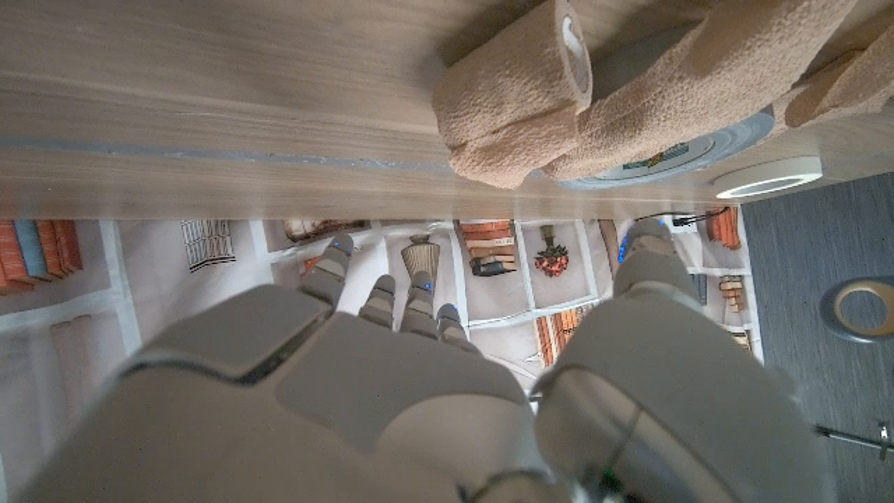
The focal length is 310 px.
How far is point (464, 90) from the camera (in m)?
0.160
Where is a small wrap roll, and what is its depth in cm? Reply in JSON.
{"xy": [513, 91], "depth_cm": 14.9}
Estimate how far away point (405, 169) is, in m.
0.348
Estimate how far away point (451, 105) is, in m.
0.167
